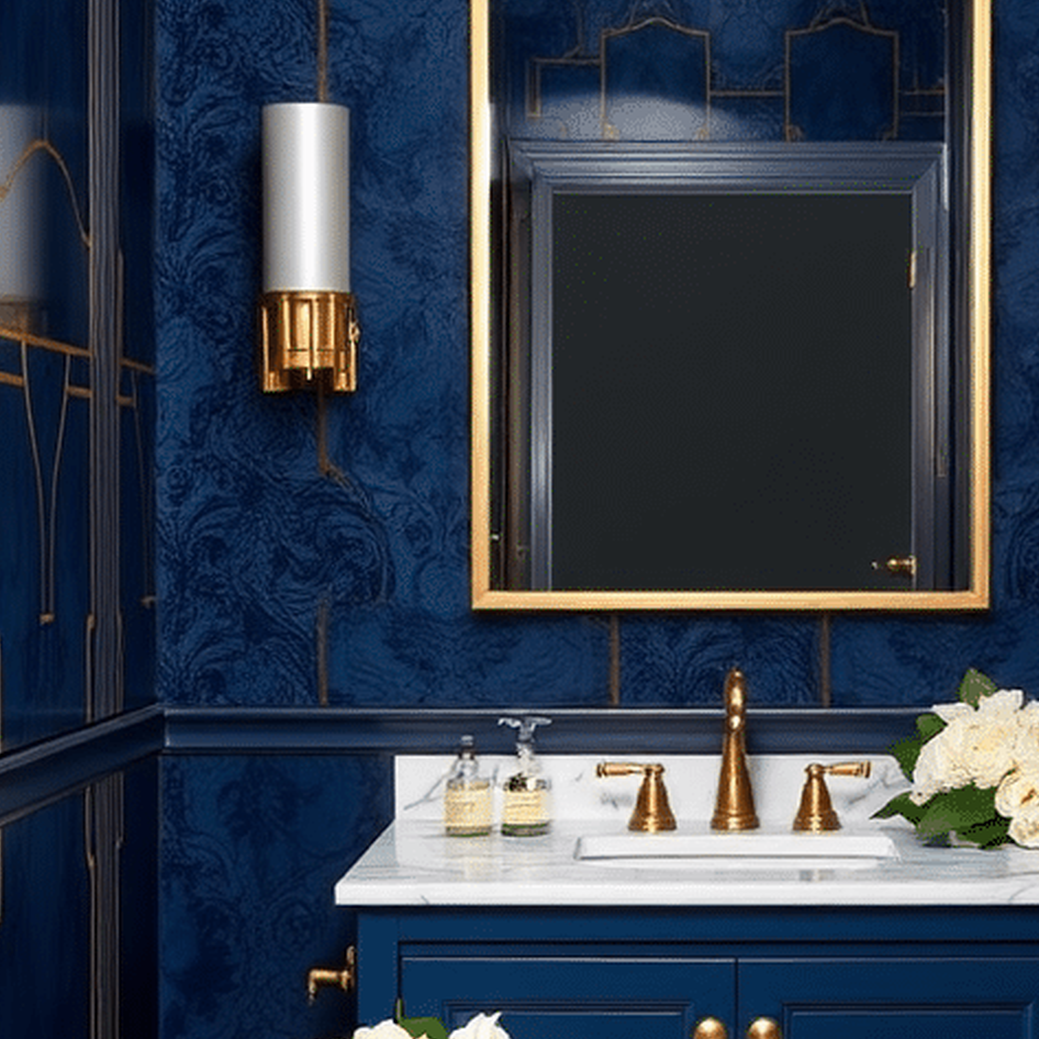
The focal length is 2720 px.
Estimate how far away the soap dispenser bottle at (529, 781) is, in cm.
343.2
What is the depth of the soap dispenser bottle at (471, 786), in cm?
342.2
